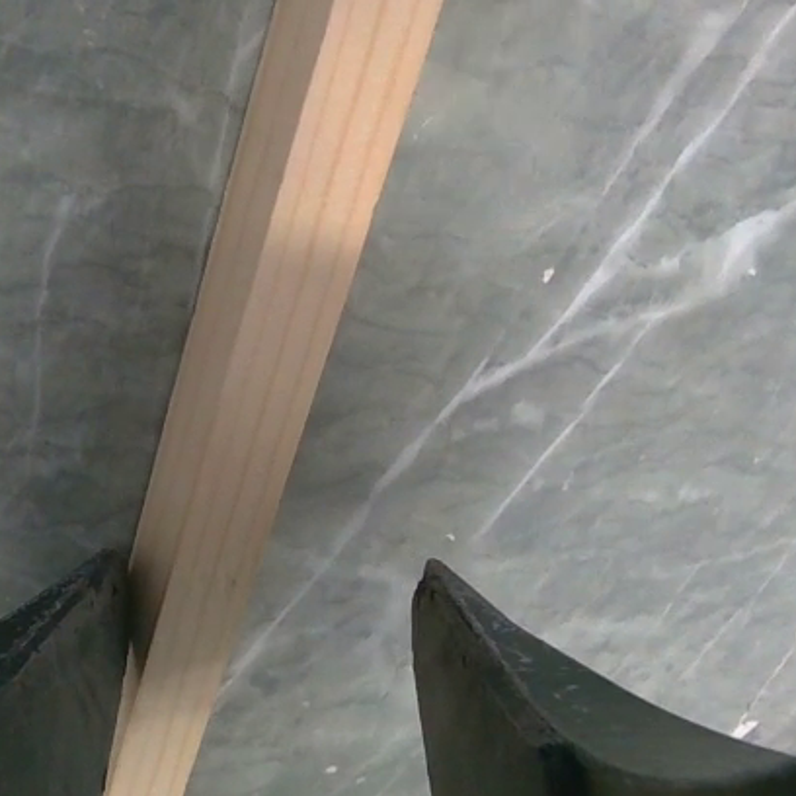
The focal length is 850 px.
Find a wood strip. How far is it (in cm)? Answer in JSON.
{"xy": [342, 63], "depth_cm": 11.2}
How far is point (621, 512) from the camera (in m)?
0.20
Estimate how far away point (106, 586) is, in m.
0.13
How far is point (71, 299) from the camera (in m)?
0.13
